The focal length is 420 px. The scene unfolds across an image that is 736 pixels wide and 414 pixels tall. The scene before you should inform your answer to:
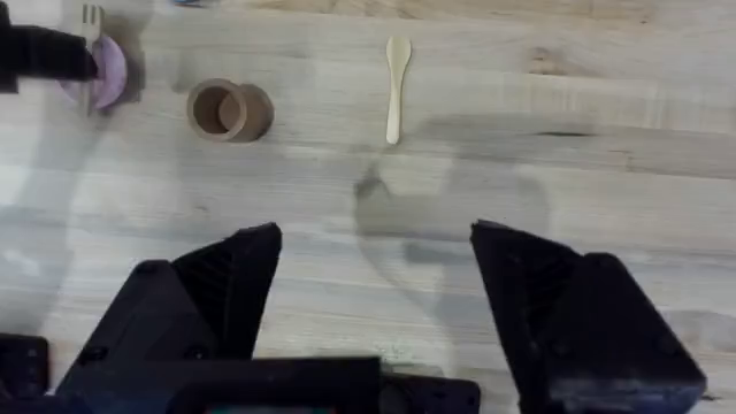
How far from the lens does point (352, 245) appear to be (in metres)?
0.456

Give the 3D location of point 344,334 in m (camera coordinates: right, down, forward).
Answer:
(-0.032, 0.149, 0.469)

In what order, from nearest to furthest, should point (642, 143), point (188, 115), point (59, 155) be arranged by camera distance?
1. point (188, 115)
2. point (642, 143)
3. point (59, 155)

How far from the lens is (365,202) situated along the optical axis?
45.0 centimetres

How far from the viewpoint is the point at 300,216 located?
0.455 meters

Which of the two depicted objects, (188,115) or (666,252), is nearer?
(188,115)

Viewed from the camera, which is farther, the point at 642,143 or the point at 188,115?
the point at 642,143

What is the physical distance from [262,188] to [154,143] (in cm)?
12.6

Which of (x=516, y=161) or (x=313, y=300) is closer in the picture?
(x=516, y=161)

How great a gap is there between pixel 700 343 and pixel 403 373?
12.65 inches

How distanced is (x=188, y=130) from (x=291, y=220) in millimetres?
146

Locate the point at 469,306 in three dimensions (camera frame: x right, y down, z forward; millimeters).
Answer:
(105, 115, 458)

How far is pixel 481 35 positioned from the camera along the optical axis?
423mm

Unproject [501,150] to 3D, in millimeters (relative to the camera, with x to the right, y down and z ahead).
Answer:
(133, -53, 436)

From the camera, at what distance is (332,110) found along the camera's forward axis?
440mm

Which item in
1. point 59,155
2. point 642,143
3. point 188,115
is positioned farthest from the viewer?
point 59,155

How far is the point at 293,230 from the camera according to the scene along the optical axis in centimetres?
45.7

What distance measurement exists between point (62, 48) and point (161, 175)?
0.160 meters

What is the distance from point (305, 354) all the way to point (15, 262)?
0.346 metres

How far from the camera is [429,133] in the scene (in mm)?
437

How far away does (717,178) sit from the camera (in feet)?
1.407

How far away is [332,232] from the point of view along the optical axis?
17.93 inches

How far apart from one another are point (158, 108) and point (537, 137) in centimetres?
40.0
